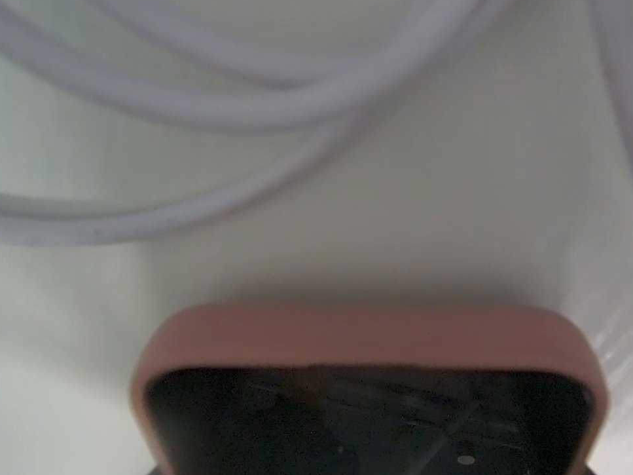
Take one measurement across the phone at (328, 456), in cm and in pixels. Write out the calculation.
Physical size: about 7.1 cm
Opposite edges: (155, 456), (584, 458)
Size in the image = sqrt((584 - 155)^2 + (458 - 456)^2) = 429 px
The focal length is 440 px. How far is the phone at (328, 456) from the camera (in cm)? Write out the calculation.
Distance from the camera = focal length * physical size / size in the image = 440 * 7.1 / 429 = 7.3 cm
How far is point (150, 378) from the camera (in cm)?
6.7
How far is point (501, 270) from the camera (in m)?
0.076
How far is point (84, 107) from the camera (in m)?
0.062
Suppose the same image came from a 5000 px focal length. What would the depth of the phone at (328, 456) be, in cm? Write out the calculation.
Distance from the camera = focal length * physical size / size in the image = 5000 * 7.1 / 429 = 82.8 cm
